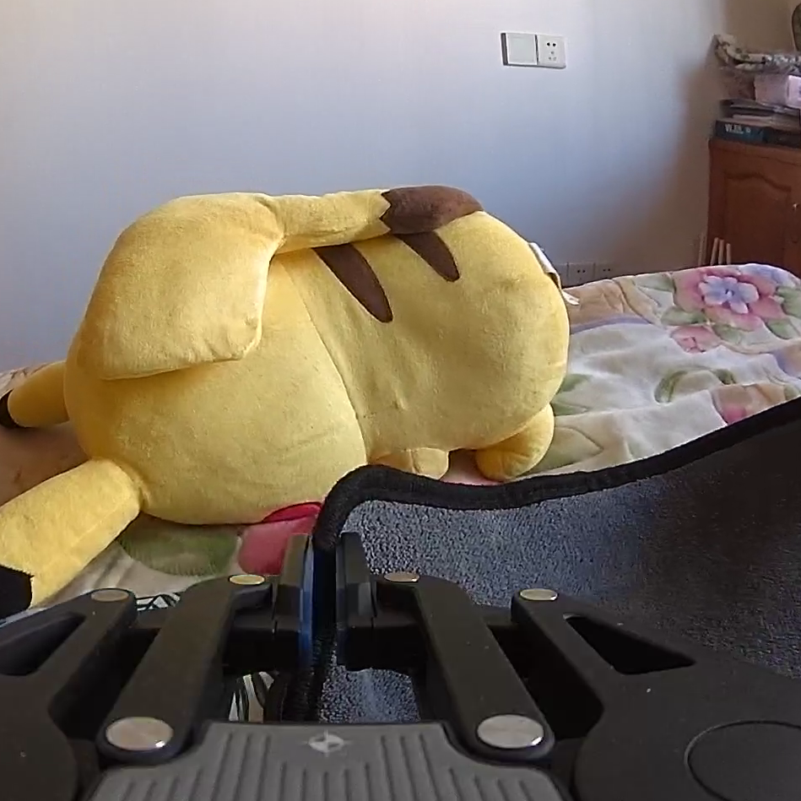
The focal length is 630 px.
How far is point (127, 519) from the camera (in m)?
0.382
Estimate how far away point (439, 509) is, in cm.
18.5
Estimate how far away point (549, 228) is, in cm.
146.6
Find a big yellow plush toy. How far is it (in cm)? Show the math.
Position in the image: (260, 346)
Endpoints: (169, 203), (257, 520)
Size in pixels = sqrt((257 - 169)^2 + (520 - 203)^2) = 329 px
True size: about 21.9 cm
Depth = focal length * true size / size in pixels = 630 * 21.9 / 329 = 41.9 cm
